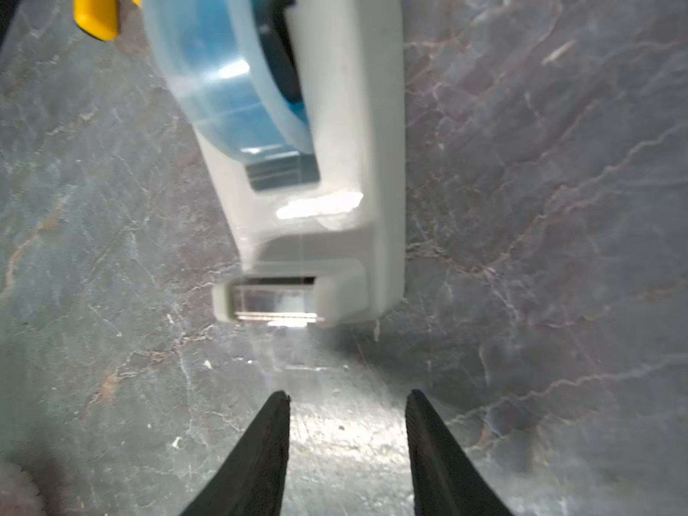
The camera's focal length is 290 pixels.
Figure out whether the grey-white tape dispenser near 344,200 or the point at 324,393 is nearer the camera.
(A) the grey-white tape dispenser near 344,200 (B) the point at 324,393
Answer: (A)
